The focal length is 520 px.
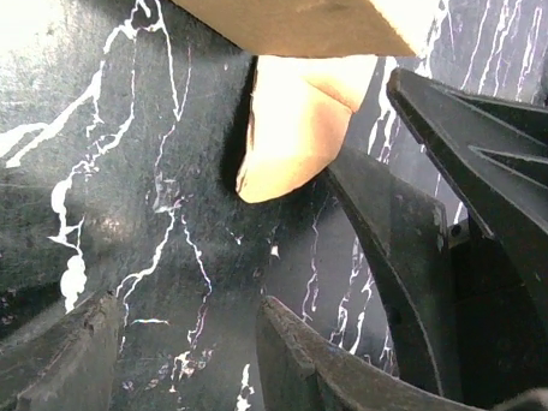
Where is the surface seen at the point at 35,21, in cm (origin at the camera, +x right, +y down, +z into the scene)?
(-5.9, -4.6, 12.5)

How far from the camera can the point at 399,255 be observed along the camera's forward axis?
22.1 cm

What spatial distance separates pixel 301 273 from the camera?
0.25m

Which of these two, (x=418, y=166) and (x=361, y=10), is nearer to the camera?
(x=361, y=10)

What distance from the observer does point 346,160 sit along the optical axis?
0.752 feet

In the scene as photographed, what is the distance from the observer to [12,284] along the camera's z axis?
133 millimetres

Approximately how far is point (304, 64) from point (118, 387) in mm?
138

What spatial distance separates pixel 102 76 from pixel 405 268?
0.462 feet

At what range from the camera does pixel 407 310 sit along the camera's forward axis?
0.21m

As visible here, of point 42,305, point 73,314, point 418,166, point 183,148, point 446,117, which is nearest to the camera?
point 73,314

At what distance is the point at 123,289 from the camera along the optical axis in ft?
0.54

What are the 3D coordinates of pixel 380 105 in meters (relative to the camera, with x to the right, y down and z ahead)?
(0.050, -0.048, 0.267)

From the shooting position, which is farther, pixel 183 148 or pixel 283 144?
pixel 283 144

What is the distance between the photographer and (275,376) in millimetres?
113

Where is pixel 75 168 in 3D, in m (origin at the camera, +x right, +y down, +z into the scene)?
(-0.056, -0.011, 0.142)

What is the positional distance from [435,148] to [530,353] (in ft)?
0.27

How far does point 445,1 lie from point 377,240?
15.0cm

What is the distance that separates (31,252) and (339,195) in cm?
12.9

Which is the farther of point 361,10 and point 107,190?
point 107,190

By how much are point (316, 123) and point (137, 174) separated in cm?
8.2

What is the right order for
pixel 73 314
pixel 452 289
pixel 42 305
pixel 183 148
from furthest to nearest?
pixel 452 289
pixel 183 148
pixel 42 305
pixel 73 314

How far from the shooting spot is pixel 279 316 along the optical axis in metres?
0.12

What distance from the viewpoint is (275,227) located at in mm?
223
